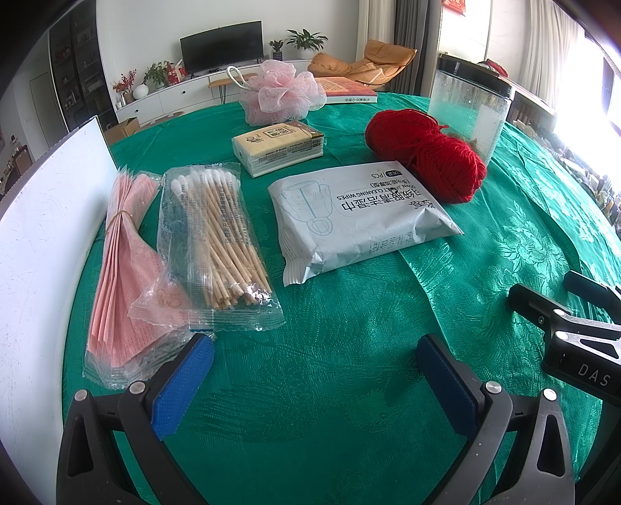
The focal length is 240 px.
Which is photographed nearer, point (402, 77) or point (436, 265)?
point (436, 265)

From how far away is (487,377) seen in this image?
0.311 feet

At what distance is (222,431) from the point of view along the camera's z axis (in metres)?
0.085

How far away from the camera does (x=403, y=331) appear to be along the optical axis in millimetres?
115

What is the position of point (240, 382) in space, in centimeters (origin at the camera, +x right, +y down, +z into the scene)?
(-3.5, 5.5, 10.0)

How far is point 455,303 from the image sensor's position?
0.403ft

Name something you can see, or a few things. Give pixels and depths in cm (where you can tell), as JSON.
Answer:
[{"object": "white board", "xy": [47, 233]}, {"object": "book", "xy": [346, 89], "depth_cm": 32.7}, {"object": "green tablecloth", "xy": [349, 350], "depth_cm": 11.1}]

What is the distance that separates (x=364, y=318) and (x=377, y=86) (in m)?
2.061

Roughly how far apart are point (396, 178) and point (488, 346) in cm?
13.2

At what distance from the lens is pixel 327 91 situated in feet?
1.034

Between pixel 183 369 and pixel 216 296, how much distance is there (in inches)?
1.59

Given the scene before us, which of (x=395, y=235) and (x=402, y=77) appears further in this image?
(x=402, y=77)

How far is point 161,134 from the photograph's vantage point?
0.298 metres

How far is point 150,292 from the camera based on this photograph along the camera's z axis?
10.4cm

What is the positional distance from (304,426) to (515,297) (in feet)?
0.481

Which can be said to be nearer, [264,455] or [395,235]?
[264,455]

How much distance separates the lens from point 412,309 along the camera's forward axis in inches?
4.81

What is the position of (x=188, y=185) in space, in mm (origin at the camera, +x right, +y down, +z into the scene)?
(-83, -54, 137)
